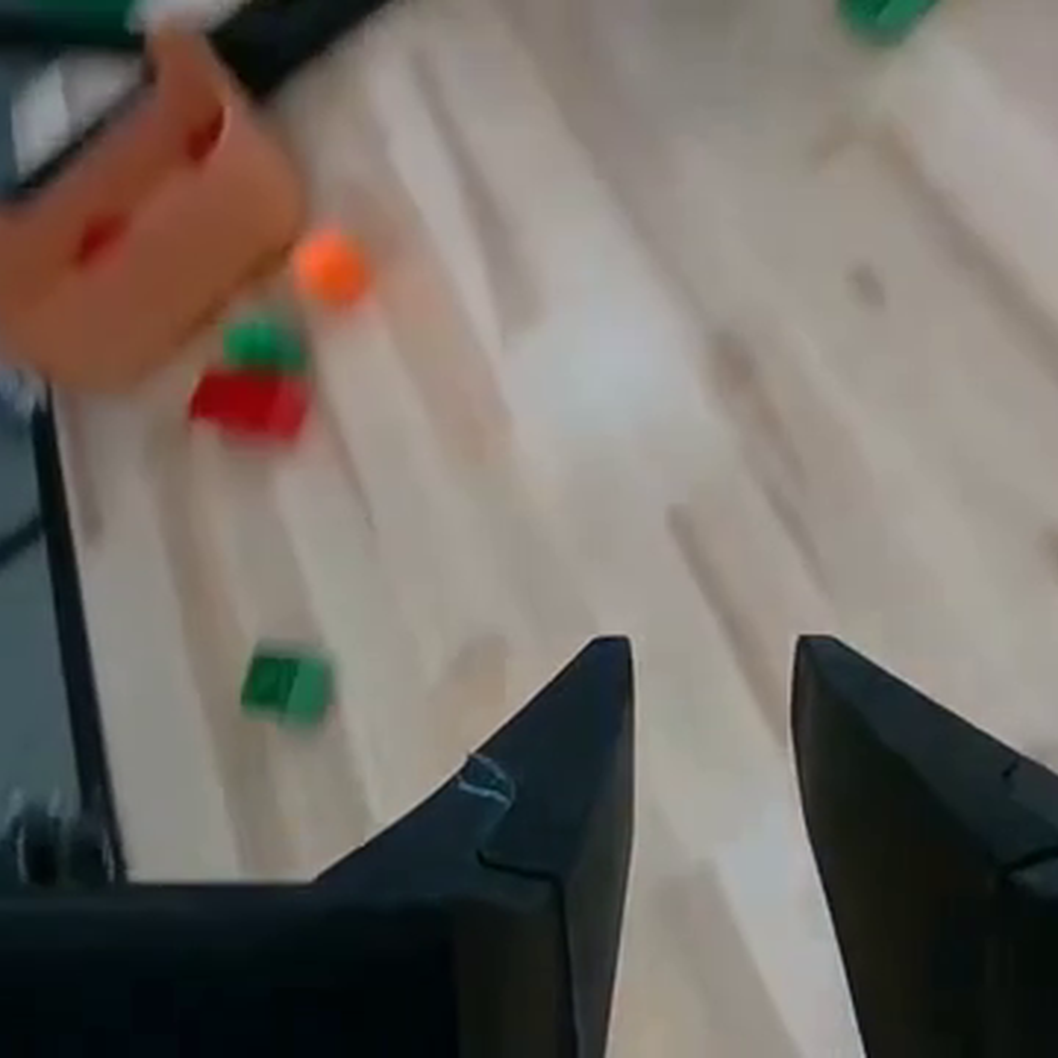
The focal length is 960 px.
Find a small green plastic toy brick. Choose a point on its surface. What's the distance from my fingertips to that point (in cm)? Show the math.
Where the fingertips would meet: pixel (735, 684), depth ≈ 10.9 cm
Small green plastic toy brick: pixel (289, 677), depth ≈ 43.7 cm
Forward = object depth - fingertip depth = 43.7 - 10.9 = 32.8 cm
Right of the fingertips ≈ -17.2 cm
Down from the fingertips ≈ 5.3 cm
Straight-line distance = √(forward² + right² + down²) = √(32.8² + (-17.2)² + 5.3²) = 37.4 cm
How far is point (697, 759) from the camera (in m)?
0.38
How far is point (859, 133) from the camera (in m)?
0.44
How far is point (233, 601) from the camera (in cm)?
49.4
